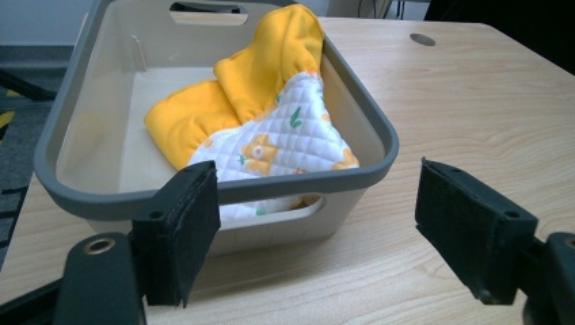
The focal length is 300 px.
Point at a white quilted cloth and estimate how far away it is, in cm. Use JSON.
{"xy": [286, 144], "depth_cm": 20.5}
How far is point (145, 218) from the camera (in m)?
0.065
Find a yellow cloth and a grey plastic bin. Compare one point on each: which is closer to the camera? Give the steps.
Yellow cloth: pixel (214, 104), depth ≈ 26.0 cm
Grey plastic bin: pixel (147, 52), depth ≈ 32.5 cm
Compare the depths: 26.0 < 32.5
Answer: yellow cloth
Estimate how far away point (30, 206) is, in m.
0.211
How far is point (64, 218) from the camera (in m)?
0.209
